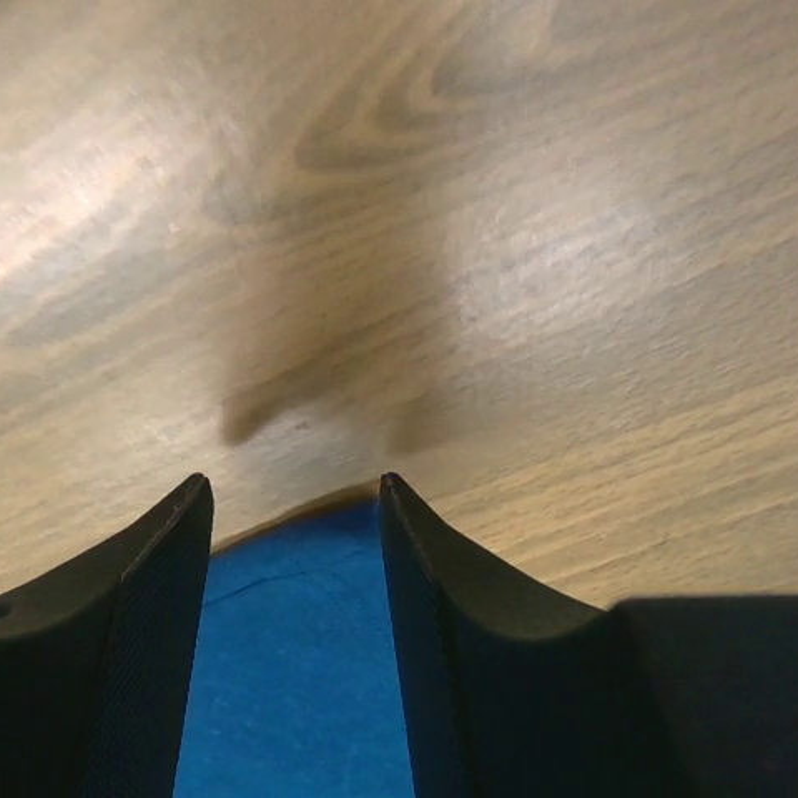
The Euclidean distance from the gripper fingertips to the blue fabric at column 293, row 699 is 92 millimeters.
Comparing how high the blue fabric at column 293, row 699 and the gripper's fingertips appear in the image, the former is lower.
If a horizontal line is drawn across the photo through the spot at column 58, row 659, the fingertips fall above it.
